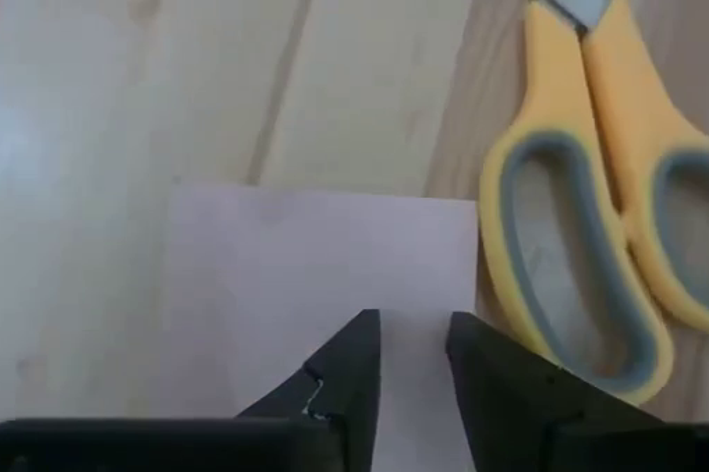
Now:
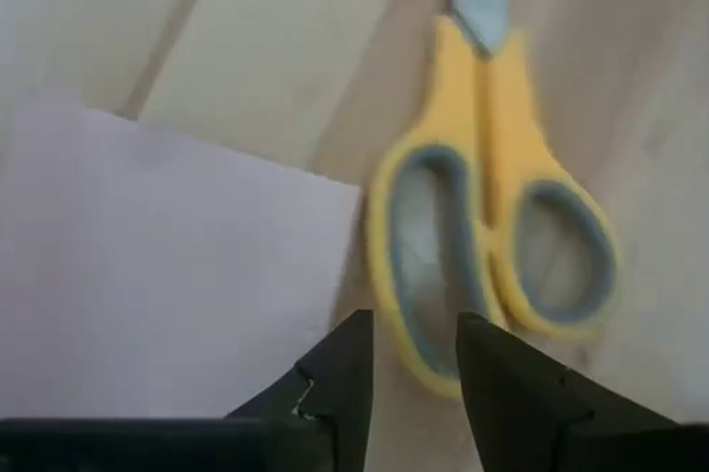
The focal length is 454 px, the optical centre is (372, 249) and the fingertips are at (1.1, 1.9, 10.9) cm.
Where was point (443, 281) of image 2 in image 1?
[578, 284]
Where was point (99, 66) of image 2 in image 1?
[223, 145]
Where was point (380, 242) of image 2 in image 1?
[498, 248]
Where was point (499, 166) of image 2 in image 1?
[620, 142]
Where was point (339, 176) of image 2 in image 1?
[456, 195]
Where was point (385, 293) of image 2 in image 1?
[512, 302]
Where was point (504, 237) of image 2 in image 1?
[643, 221]
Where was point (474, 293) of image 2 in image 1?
[617, 291]
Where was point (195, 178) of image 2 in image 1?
[319, 225]
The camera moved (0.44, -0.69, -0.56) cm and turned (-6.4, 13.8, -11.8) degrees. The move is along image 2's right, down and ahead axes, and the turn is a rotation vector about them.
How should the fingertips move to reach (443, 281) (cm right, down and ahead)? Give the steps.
Same point in image 1: (578, 284)
Lens distortion: small
Without the rotation = (578, 284) rotated by (6.4, -13.8, 11.8) degrees = (451, 260)
Parallax in y = 260 - 281 = -21 px
Pixels from centre = 260 - 249 = 11 px
Depth = (focal length * move down - pixels from centre * move ahead) / parallax = (454 * (-0.69) - 11 * (-0.56)) / (-21) = (-313.26 - (-6.16)) / (-21) = -307.1 / (-21) = 14.6 cm
Right of the camera = (x - centre x) * depth / focal length = (443 - 372) * 14.6 / 454 = 2.3 cm
Down from the camera = (y - centre y) * depth / focal length = (281 - 249) * 14.6 / 454 = 1.0 cm
Offset = (right, down, depth) - fingertips = (2.3, 1.0, 14.6) - (1.1, 1.9, 10.9) = (1.2, -0.9, 3.7) cm
Between the fingers? no
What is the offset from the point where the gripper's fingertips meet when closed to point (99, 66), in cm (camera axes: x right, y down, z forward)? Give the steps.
Same point in image 1: (223, 145)
Lens distortion: small
Without the rotation = (223, 145) rotated by (6.4, -13.8, 11.8) degrees = (116, 29)
Parallax in y = 29 - 66 = -37 px
Pixels from centre = 29 - 249 = -220 px
Depth = (focal length * move down - pixels from centre * move ahead) / parallax = (454 * (-0.69) - (-220) * (-0.56)) / (-37) = (-313.26 - 123.2) / (-37) = -436.46 / (-37) = 11.8 cm
Right of the camera = (x - centre x) * depth / focal length = (99 - 372) * 11.8 / 454 = -7.1 cm
Down from the camera = (y - centre y) * depth / focal length = (66 - 249) * 11.8 / 454 = -4.8 cm
Offset = (right, down, depth) - fingertips = (-7.1, -4.8, 11.8) - (1.1, 1.9, 10.9) = (-8.2, -6.7, 0.9) cm
Between the fingers? no
